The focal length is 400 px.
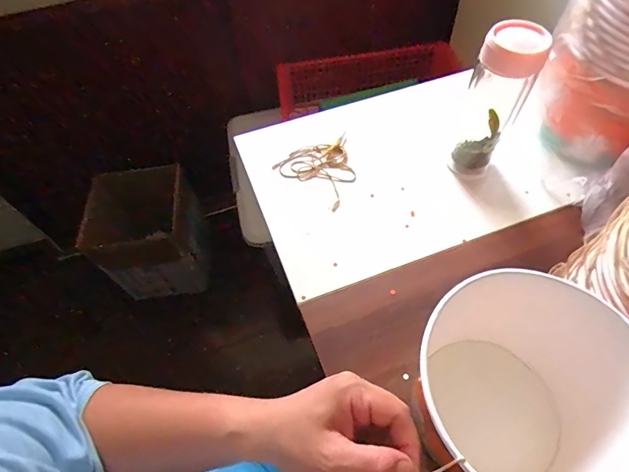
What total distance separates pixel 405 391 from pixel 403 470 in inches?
5.59

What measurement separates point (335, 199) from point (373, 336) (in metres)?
0.185

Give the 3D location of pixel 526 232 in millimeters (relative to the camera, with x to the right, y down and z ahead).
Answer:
(258, -4, 479)

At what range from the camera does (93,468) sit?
0.970 ft

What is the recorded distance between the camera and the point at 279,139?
0.579m

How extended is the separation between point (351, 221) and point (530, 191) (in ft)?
0.792

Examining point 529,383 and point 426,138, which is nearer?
point 529,383

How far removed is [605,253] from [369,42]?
38.87 inches

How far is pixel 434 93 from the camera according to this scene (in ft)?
1.971

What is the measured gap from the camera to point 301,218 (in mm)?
502

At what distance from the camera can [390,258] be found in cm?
46.7

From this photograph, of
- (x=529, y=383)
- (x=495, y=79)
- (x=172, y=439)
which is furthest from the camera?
(x=495, y=79)

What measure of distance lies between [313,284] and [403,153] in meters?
0.236

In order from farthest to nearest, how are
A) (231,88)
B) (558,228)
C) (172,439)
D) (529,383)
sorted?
(231,88) > (558,228) > (529,383) > (172,439)

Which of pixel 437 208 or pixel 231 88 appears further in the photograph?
pixel 231 88

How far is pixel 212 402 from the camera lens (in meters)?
0.312

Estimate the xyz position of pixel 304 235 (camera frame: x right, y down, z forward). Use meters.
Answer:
(-0.013, -0.001, 0.491)

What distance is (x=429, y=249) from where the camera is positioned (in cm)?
47.4

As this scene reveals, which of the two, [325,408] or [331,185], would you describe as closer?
[325,408]

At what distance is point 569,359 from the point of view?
344 millimetres

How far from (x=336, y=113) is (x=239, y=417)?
0.450 m

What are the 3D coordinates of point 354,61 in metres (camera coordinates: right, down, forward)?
(0.106, -0.458, 1.036)

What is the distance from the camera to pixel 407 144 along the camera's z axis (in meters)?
0.562
